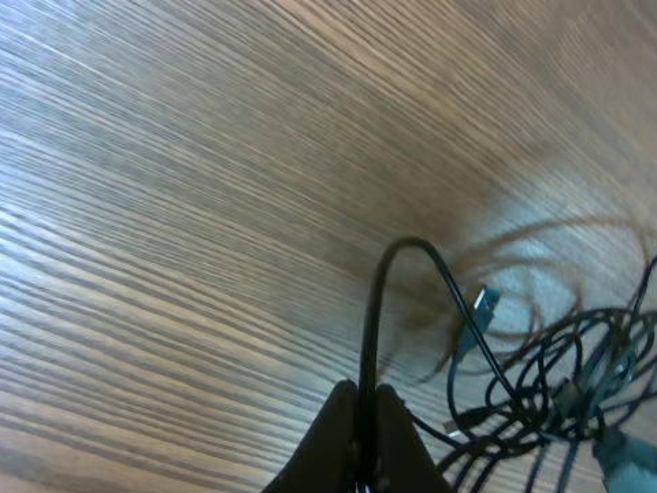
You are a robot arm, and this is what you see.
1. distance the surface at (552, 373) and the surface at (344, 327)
Estimated: 15.9 centimetres.
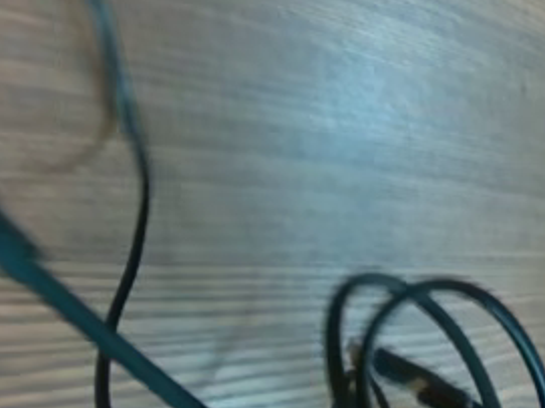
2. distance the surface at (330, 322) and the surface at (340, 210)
Estimated: 5.9 centimetres.
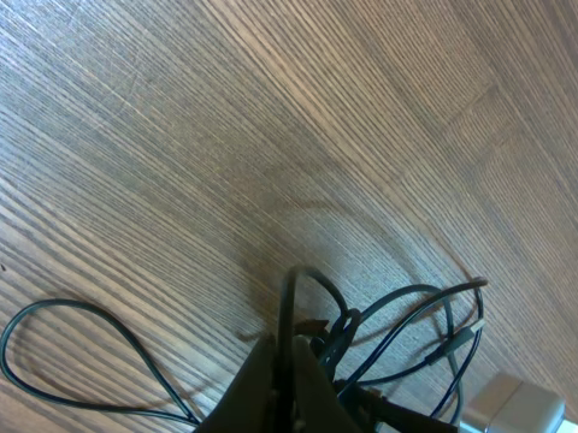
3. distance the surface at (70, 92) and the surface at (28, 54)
Estimated: 2.1 centimetres.
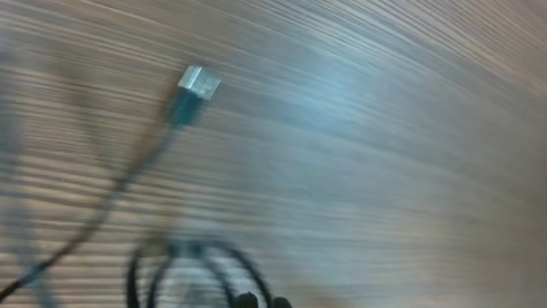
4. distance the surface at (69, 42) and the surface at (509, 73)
Estimated: 31.8 centimetres.
